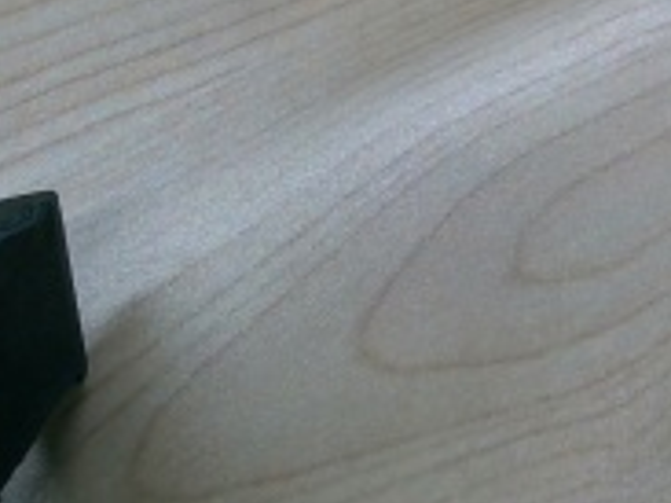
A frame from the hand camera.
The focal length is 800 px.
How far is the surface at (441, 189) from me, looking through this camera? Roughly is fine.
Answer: About 11 cm
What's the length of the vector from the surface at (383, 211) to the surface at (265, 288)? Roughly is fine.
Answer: About 2 cm
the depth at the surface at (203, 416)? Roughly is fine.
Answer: About 10 cm
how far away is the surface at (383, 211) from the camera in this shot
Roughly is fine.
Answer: About 11 cm
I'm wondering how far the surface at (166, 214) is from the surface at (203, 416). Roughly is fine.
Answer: About 3 cm
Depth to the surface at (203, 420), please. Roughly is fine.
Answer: About 10 cm
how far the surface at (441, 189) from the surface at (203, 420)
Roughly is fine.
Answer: About 4 cm
